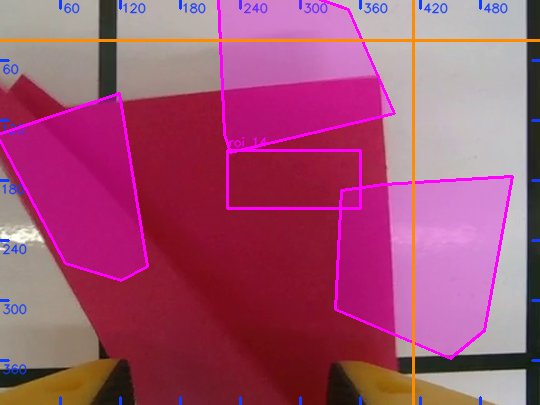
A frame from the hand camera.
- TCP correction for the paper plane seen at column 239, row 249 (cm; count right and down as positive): (0.2, -1.8)
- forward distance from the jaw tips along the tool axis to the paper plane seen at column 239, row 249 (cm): 1.8
